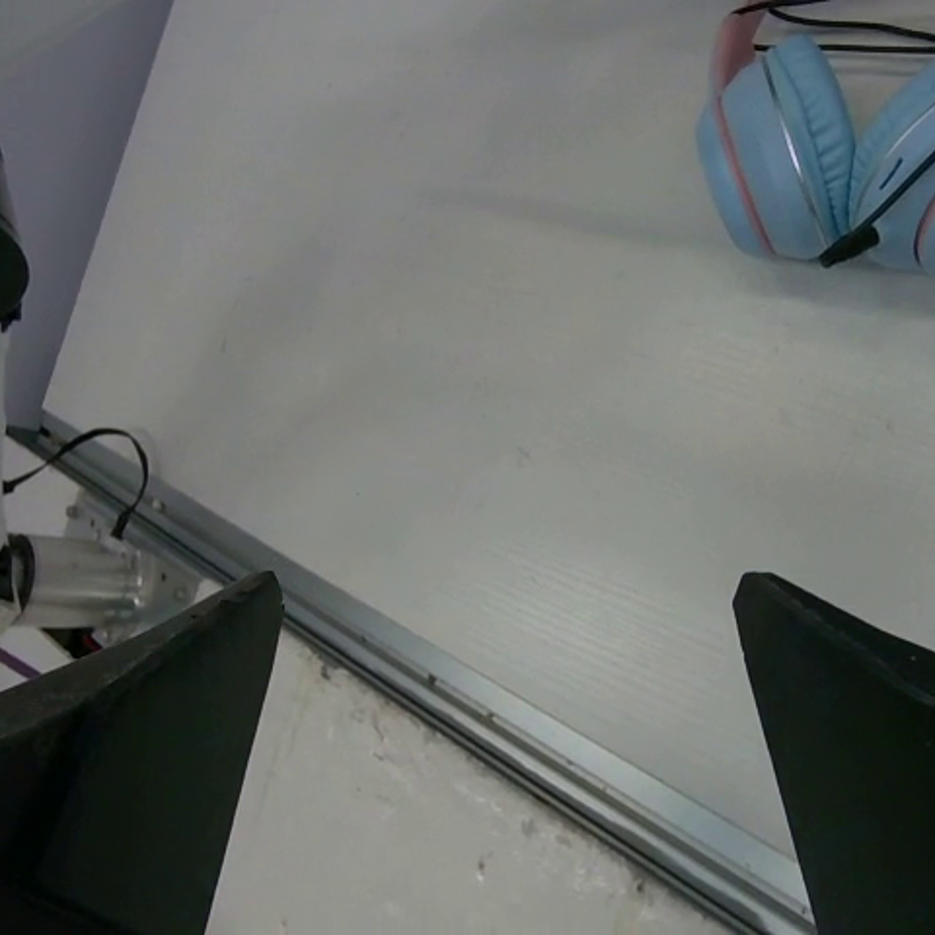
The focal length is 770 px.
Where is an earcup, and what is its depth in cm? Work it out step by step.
Pixel: (811, 98)
Edges: (795, 145), (851, 124)
Size in the image = √((851 - 795)² + (145 - 124)²) = 60 px
Physical size ≈ 2.2 cm
Distance = focal length · physical size / size in the image = 770 · 2.2 / 60 = 28.2 cm
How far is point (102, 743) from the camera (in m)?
0.086
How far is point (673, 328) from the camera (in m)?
0.376
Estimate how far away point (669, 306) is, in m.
0.379
